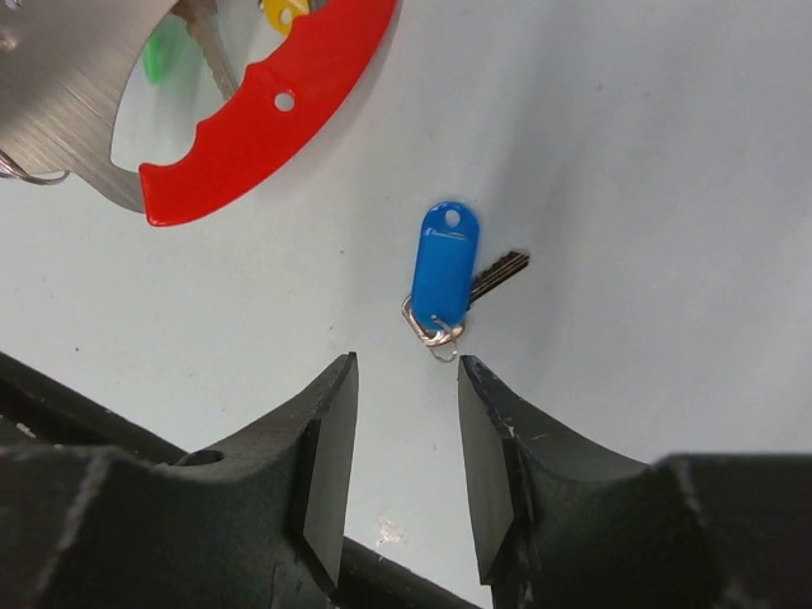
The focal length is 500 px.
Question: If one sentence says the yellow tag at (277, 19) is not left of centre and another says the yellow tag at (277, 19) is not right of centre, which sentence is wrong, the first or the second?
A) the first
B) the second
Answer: A

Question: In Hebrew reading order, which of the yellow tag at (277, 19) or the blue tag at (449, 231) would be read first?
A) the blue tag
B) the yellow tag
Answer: A

